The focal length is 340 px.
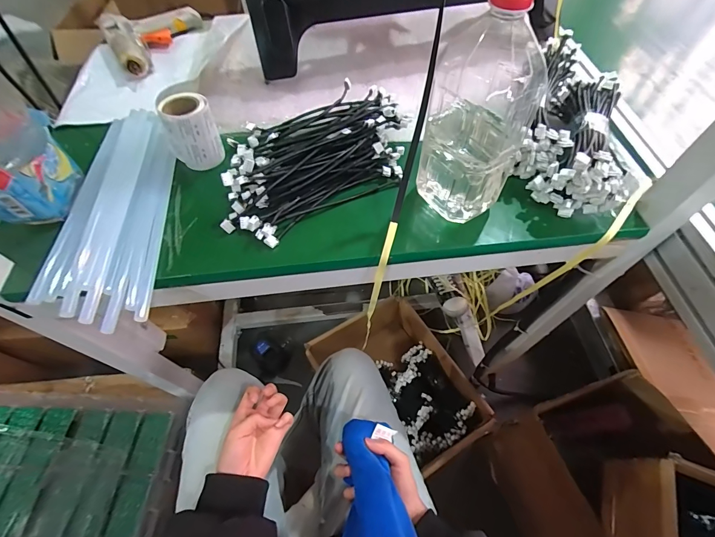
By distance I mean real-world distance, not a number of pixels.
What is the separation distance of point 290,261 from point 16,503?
76.9 centimetres

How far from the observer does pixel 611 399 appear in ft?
2.579

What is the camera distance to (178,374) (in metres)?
0.699

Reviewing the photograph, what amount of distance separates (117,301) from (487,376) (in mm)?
884

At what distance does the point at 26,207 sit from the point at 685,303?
0.777m

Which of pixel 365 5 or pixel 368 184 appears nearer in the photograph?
pixel 368 184

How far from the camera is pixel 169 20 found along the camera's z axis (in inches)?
26.29

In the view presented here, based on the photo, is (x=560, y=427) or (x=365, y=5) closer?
(x=365, y=5)

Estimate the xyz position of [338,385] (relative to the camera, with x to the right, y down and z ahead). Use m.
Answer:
(-0.031, 0.190, 0.554)

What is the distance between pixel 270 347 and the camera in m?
1.090

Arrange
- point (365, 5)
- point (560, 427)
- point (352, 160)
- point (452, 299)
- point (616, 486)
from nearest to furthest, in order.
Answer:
point (352, 160) < point (365, 5) < point (616, 486) < point (560, 427) < point (452, 299)

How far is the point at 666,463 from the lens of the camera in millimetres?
477

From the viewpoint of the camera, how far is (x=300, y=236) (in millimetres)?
403

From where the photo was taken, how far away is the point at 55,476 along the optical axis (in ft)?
2.203

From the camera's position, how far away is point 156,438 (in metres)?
0.719

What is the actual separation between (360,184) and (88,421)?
78.1 centimetres

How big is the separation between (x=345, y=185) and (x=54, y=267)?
1.084 feet

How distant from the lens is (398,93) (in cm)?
50.5

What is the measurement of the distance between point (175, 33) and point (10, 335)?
2.977ft

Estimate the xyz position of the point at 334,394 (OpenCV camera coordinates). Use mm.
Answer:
(-37, 203, 552)

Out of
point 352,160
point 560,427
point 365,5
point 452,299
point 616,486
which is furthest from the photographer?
point 452,299

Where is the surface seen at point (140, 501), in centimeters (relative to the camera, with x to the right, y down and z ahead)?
(-41.4, 44.5, 65.7)

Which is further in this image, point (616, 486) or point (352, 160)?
point (616, 486)
